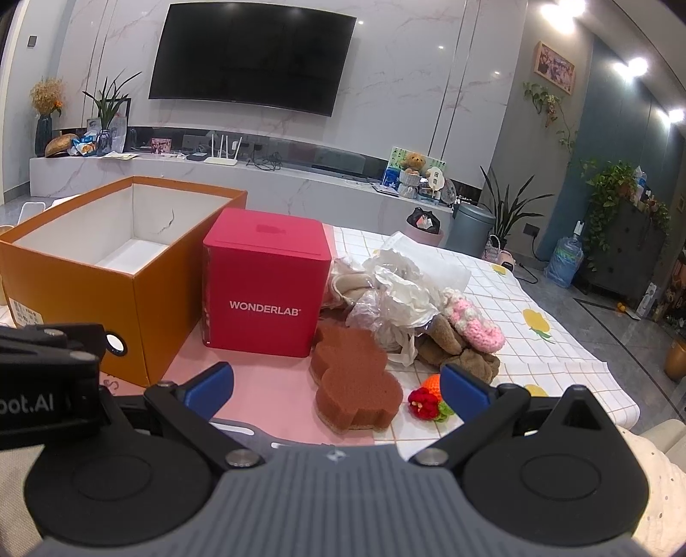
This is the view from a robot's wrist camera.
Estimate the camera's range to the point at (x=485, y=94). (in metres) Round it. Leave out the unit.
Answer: 1.7
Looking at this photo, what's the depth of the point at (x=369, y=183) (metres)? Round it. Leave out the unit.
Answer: 1.9
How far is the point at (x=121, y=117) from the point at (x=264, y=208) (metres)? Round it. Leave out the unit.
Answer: 1.2
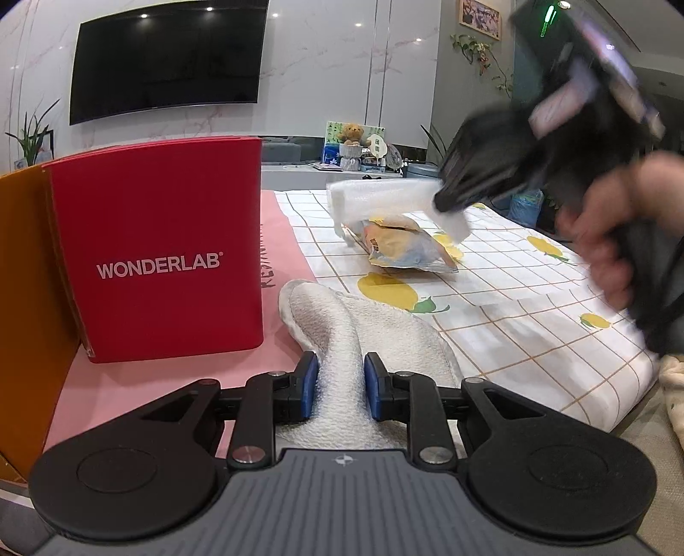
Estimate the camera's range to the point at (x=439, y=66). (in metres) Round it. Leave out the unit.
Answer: 1.7
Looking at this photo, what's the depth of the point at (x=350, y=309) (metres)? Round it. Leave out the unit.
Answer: 0.2
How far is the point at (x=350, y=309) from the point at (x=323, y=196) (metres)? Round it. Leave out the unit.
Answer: 0.4
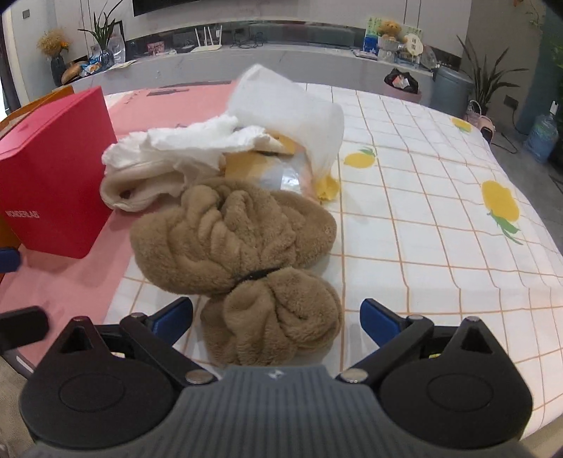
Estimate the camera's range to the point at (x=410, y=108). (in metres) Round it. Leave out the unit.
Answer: 0.4
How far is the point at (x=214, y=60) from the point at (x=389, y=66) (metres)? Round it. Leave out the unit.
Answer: 1.0
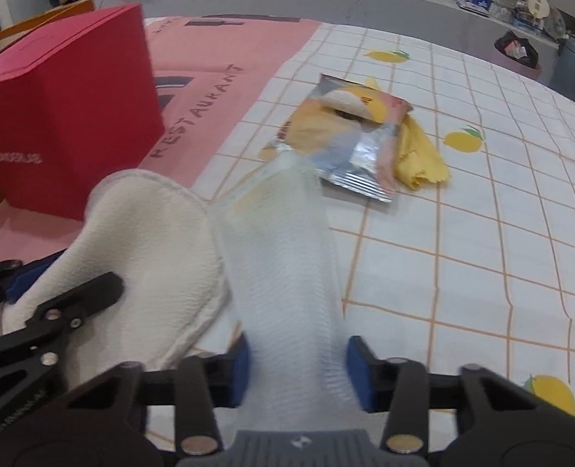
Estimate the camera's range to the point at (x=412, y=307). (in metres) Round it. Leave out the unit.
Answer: 0.2
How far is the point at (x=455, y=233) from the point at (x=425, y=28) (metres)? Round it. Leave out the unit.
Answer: 1.5
